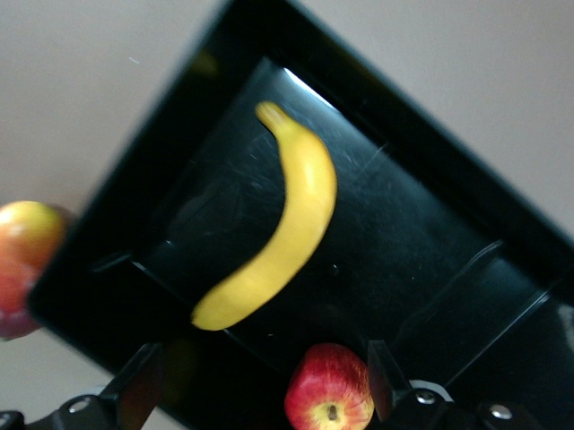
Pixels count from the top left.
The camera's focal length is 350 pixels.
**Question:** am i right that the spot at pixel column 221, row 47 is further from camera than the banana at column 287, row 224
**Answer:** No

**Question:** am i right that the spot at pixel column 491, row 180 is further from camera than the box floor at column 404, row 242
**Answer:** No

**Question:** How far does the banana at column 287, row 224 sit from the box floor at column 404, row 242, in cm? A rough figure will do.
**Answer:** 10 cm

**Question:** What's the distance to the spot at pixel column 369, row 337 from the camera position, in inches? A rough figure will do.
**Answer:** 12 in

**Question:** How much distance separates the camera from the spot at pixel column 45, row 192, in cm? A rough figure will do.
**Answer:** 30 cm

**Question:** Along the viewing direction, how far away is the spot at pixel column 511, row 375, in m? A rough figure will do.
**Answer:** 0.27 m

